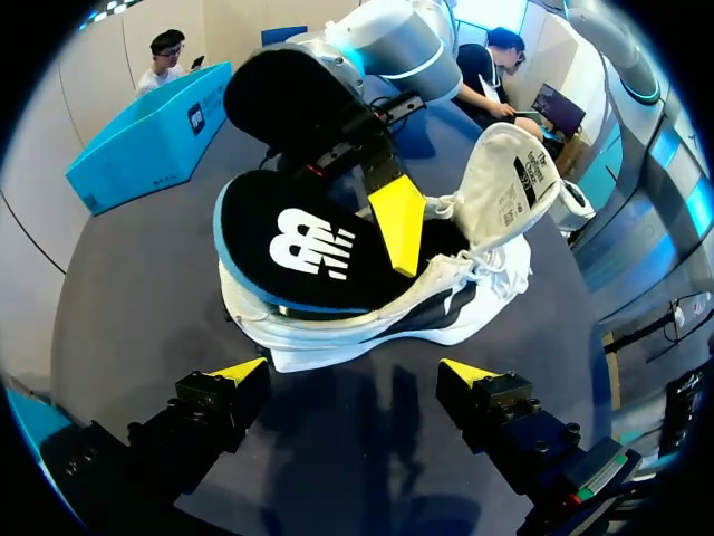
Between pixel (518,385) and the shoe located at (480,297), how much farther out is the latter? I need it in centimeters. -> 11.1 cm
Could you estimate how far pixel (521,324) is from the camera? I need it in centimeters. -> 21.9 cm
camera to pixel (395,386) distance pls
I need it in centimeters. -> 18.4 cm
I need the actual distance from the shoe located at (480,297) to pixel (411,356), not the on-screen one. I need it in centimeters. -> 8.0 cm
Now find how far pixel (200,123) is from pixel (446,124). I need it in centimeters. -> 52.9 cm
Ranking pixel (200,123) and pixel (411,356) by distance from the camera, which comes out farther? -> pixel (200,123)
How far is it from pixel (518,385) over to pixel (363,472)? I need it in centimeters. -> 15.9 cm
